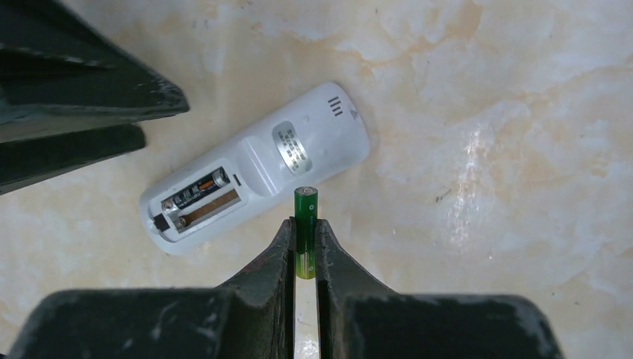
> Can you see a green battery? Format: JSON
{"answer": true}
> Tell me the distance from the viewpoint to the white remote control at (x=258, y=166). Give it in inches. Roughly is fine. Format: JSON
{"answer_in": 7}
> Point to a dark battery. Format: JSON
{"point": [197, 191]}
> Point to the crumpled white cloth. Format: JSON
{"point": null}
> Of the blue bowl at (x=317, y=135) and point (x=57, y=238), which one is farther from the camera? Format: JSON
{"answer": null}
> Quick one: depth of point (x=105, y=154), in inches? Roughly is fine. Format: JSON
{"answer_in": 7}
